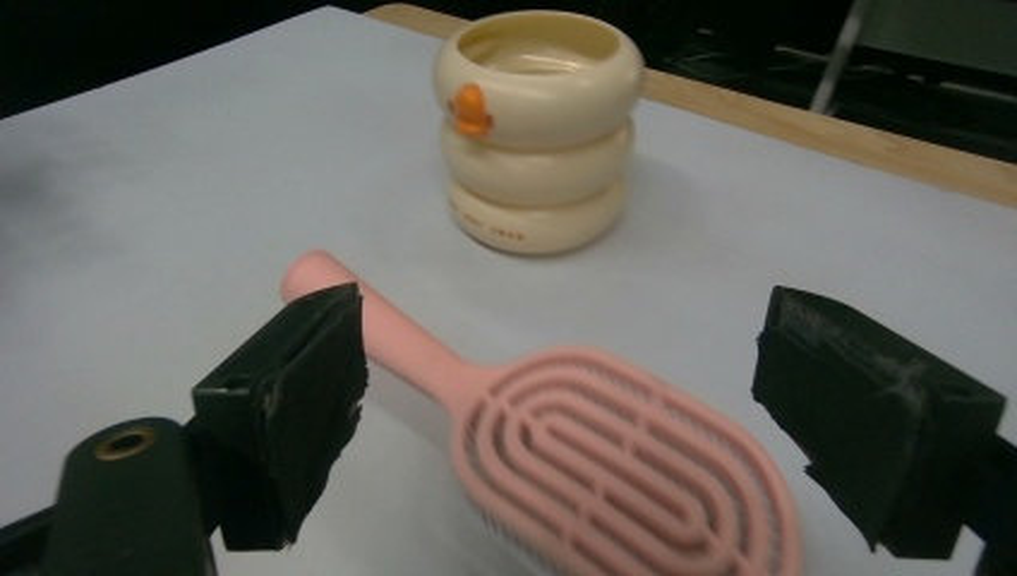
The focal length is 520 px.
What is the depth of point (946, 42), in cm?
126.0
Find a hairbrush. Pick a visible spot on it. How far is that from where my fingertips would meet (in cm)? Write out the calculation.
Where the fingertips would meet: at (548, 318), depth: about 11.2 cm
Hairbrush: at (629, 486), depth: about 16.8 cm
Ahead = object depth - fingertip depth = 16.8 - 11.2 = 5.6 cm
Right of the fingertips: about 3.1 cm
Down from the fingertips: about 5.7 cm
Total distance = sqrt(ahead^2 + right^2 + down^2) = sqrt(5.6^2 + 3.1^2 + 5.7^2) = 8.6 cm
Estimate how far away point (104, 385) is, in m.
0.234
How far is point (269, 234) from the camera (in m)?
0.305
